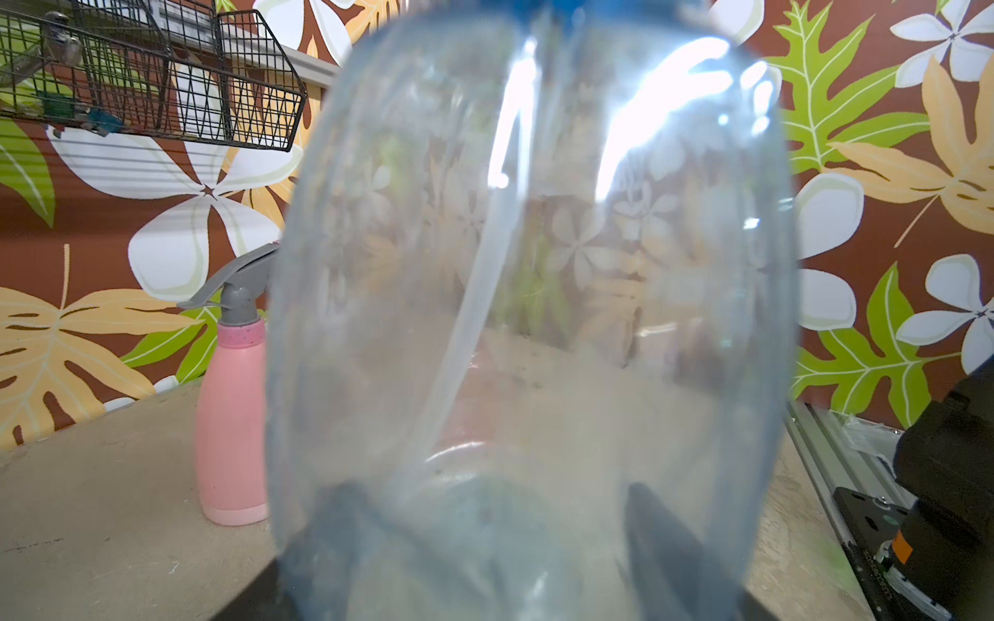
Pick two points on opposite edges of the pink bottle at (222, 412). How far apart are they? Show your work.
Actual span ≈ 19.3 cm
Edges: (218, 523), (229, 263)
Apparent span = √((229 - 218)² + (523 - 263)²) = 260 px
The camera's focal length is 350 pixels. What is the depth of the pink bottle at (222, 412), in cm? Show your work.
Distance from the camera = focal length × actual span / apparent span = 350 × 19.3 / 260 = 26.0 cm
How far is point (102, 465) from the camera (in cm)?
31.9
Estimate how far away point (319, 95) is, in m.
0.55
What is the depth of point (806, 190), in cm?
47.5
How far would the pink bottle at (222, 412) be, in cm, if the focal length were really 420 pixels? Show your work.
Distance from the camera = focal length × actual span / apparent span = 420 × 19.3 / 260 = 31.2 cm
